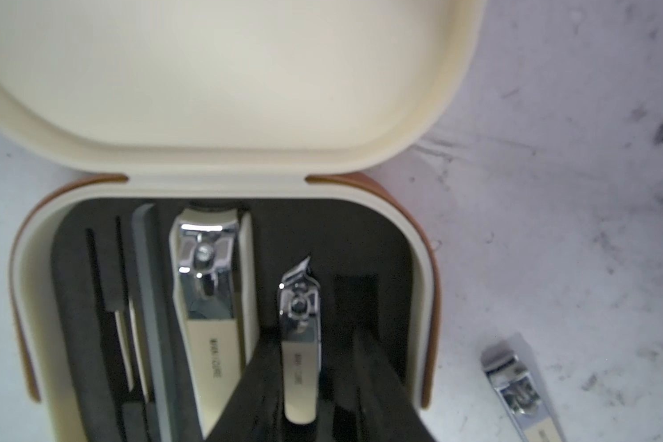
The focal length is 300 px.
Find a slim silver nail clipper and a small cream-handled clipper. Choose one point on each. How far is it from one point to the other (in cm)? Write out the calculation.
Slim silver nail clipper: at (508, 374), depth: about 10.1 cm
Small cream-handled clipper: at (298, 287), depth: about 8.1 cm
Difference across the image: about 7.8 cm
Depth difference = 10.1 - 8.1 = 2.0 cm
Straight-line distance = sqrt(difference across the image^2 + depth difference^2) = sqrt(7.8^2 + 2.0^2) = 8.1 cm
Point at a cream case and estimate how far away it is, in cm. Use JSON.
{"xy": [203, 56], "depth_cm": 6.1}
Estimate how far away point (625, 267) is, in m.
0.097
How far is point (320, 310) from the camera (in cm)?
8.4
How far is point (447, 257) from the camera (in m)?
0.095
